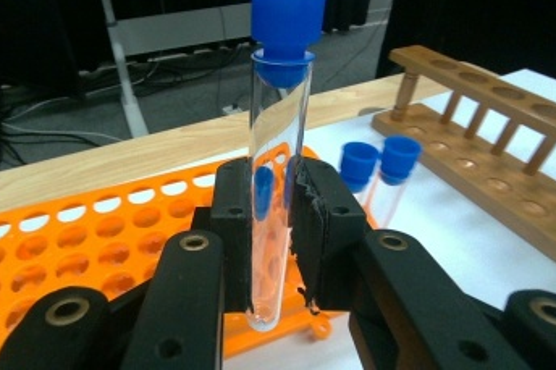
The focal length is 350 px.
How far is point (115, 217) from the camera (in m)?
0.221
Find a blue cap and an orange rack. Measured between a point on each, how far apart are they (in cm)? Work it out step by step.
Blue cap: at (401, 151), depth ≈ 15.5 cm
Orange rack: at (83, 239), depth ≈ 21.6 cm
Gap in the image plane ≈ 17.6 cm
Depth gap = 21.6 - 15.5 = 6.1 cm
Distance = √(gap in the image plane² + depth gap²) = √(17.6² + 6.1²) = 18.6 cm
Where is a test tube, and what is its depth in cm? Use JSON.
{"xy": [288, 5], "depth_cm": 6.2}
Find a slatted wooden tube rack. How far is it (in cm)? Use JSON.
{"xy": [535, 204], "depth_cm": 27.2}
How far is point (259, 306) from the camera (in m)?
0.105
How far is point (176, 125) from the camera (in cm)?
156.5
